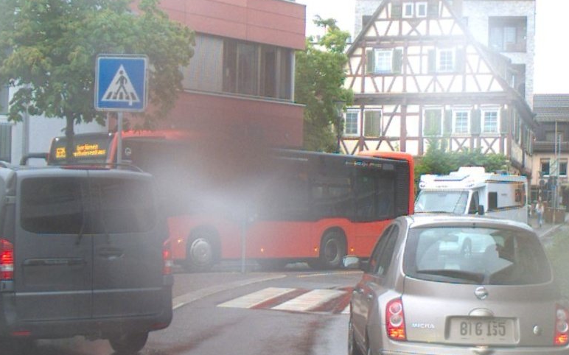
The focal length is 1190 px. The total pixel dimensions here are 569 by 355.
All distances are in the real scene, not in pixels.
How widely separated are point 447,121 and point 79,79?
41309 millimetres

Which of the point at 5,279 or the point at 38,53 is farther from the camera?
the point at 38,53

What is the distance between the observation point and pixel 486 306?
8668mm

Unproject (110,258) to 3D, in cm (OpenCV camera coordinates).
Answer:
(-161, 72, 1114)

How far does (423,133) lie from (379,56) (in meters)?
4.50

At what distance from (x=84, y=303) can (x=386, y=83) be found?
50.0 metres

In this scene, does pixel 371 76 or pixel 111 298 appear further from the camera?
pixel 371 76

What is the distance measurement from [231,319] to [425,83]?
44654mm

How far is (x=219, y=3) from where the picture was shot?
34681 mm

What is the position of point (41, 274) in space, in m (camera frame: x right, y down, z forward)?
(-2.21, 0.85, 11.01)

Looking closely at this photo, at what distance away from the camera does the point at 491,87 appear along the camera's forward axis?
5830 centimetres

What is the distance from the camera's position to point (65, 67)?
19.7 meters

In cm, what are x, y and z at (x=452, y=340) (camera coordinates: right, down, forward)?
(123, 114, 863)

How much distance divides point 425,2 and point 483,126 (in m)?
6.69

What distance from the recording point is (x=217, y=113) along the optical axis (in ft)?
114

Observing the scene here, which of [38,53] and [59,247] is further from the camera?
[38,53]

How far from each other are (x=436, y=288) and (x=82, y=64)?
39.9 feet

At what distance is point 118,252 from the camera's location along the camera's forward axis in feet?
37.4

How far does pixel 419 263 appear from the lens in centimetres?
875

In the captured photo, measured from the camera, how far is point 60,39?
67.6 feet

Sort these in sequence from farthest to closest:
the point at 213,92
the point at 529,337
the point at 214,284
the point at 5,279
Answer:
1. the point at 213,92
2. the point at 214,284
3. the point at 5,279
4. the point at 529,337

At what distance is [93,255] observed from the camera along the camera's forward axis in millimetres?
11231

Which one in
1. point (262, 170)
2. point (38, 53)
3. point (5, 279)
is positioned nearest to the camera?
point (5, 279)
